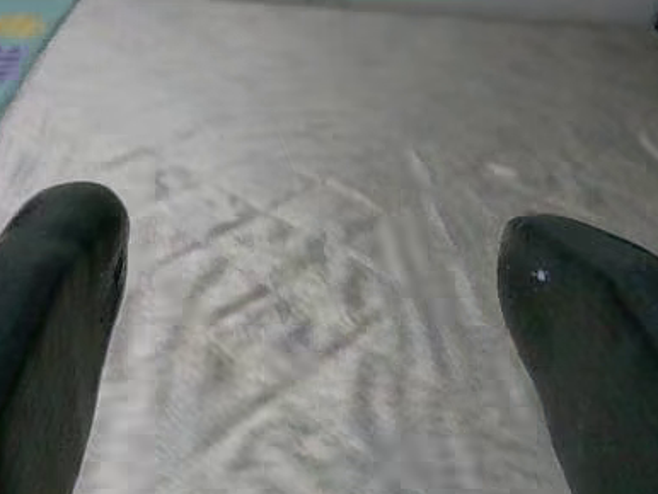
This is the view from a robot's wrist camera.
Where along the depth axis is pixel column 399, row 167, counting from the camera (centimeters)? About 89.0 centimeters
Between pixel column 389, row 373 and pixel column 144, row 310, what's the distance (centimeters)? About 22.1 centimeters
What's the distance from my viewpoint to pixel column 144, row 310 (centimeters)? About 61.6 centimeters
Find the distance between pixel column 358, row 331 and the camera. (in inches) About 25.0 inches
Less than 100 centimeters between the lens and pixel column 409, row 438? Yes
